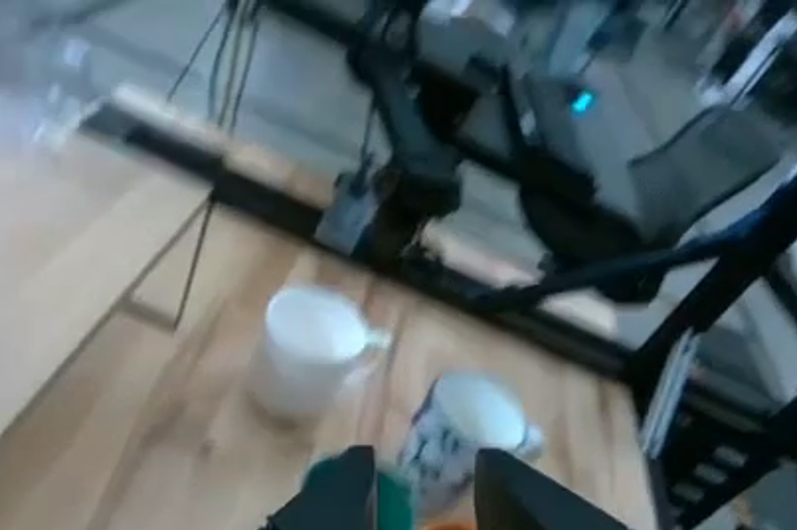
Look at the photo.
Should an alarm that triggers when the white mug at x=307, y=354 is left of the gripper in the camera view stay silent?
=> No.
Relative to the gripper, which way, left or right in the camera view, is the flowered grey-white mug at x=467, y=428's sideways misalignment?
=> Right.
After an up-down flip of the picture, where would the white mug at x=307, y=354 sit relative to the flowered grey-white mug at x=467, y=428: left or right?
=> Left.
